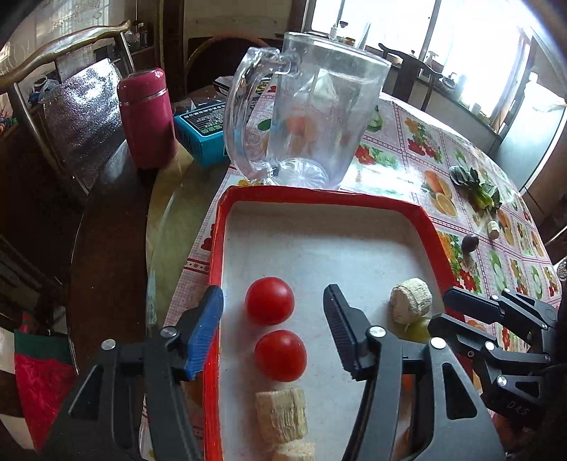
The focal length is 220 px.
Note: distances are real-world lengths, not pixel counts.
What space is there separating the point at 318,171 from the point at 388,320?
14.3 centimetres

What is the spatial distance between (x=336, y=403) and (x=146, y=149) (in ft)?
1.08

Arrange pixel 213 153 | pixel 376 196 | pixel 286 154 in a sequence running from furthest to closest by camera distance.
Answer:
pixel 213 153, pixel 376 196, pixel 286 154

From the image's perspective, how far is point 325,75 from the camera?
112 millimetres

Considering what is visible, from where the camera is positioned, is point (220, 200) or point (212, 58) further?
point (212, 58)

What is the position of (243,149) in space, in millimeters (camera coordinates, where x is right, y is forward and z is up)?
(-21, 145, 58)

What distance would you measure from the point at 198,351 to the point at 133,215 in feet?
0.68

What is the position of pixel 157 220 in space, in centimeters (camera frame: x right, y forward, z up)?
(-12.8, 21.8, 1.4)

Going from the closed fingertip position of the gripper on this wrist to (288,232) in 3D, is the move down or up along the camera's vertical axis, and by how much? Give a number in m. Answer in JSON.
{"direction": "up", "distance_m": 0.035}

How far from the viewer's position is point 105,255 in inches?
7.25

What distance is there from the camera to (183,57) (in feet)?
3.56

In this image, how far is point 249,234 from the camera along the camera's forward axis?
0.18 m

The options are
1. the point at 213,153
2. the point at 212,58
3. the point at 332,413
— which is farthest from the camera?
the point at 212,58

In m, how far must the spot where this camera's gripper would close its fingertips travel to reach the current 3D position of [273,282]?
0.007

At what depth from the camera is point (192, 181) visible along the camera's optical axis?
0.720 ft

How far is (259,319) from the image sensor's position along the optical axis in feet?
0.42

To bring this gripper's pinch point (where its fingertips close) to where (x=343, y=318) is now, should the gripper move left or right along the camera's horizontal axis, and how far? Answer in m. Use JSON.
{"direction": "right", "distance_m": 0.031}

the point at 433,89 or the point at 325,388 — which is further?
the point at 433,89

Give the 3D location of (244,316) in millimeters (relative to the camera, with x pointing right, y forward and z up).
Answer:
(-19, 143, -58)

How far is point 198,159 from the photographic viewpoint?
0.22 metres

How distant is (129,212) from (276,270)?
0.19 m

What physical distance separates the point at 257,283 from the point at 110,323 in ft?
0.48

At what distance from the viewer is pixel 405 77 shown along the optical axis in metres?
0.91

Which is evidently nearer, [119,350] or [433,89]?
[119,350]

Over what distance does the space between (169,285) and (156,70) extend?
243 mm

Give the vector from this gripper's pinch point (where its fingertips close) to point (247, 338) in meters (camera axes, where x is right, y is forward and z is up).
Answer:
(-0.017, 0.004, -0.036)

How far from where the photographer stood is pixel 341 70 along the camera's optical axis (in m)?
0.11
